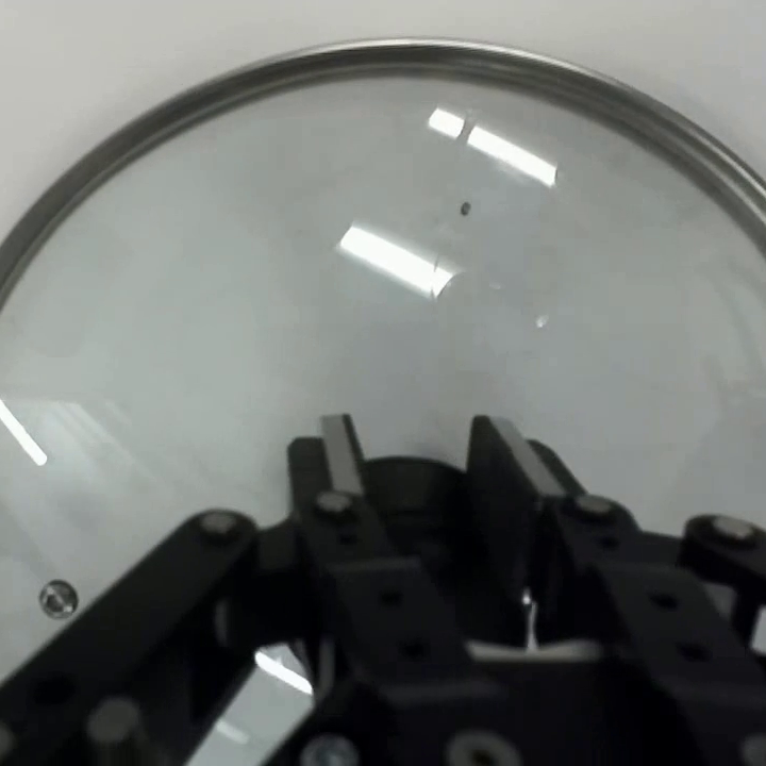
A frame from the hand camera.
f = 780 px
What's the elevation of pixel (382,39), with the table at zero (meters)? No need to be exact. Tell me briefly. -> Its height is 0.00 m.
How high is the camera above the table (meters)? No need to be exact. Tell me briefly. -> The camera is at 0.20 m.
